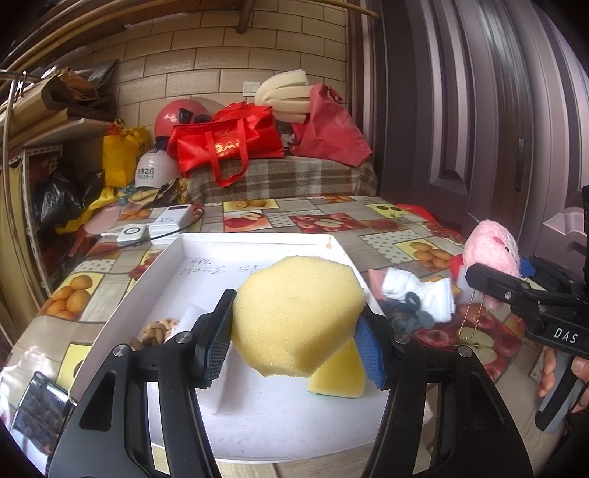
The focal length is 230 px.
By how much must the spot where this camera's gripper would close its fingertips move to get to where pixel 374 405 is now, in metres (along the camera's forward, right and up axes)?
(0.006, 0.067, -0.096)

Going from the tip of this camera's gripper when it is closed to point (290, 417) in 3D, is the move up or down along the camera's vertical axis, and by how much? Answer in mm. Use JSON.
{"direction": "down", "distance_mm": 97}

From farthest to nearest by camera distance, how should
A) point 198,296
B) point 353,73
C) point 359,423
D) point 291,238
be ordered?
1. point 353,73
2. point 291,238
3. point 198,296
4. point 359,423

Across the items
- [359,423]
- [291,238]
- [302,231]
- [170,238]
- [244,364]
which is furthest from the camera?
[302,231]

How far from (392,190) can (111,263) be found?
3.345 feet

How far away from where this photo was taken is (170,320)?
195 millimetres

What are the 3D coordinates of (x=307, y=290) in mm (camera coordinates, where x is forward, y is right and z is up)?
(102, 7, -23)

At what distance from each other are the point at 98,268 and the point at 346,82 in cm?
133.7

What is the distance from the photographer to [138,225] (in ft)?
1.450

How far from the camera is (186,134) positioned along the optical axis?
676 mm

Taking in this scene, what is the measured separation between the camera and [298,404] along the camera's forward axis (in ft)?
0.466

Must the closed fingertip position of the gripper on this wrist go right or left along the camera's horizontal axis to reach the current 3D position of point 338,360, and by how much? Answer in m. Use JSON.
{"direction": "right", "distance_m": 0.034}

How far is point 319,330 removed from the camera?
0.088 m

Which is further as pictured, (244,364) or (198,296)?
(198,296)

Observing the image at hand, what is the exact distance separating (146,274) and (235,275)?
12.6 cm

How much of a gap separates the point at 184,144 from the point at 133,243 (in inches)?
17.62

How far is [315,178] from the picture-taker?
82.7 centimetres

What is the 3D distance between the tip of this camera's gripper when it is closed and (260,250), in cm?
23.1

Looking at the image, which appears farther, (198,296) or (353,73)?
(353,73)

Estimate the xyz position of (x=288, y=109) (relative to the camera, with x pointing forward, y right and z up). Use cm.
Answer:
(80.6, -1.3, 52.8)

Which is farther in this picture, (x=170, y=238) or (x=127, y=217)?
(x=127, y=217)

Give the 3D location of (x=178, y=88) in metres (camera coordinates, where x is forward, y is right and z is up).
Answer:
(0.822, -0.548, 0.742)

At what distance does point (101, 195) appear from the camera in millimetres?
664

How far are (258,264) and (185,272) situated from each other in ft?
0.372

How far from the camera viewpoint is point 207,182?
0.747m

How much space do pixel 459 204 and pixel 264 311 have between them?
0.902 m

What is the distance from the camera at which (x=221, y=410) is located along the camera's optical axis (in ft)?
0.431
